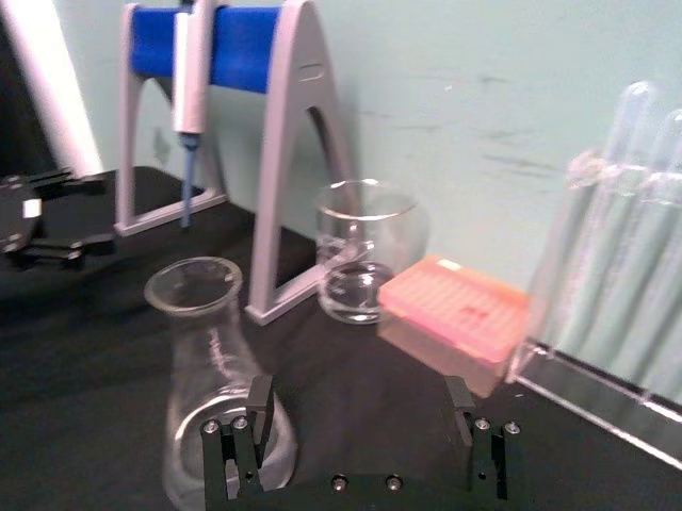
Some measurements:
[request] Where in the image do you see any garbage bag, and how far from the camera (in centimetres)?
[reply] I can't spot any garbage bag.
[request] Which is nearest the camera out of the flask and the surface at [350, 126]?
[reply] The flask.
[request] Looking at this photo, what's the depth of the rack tubes at [629, 213], in centimetres?
[reply] About 29.9 cm.
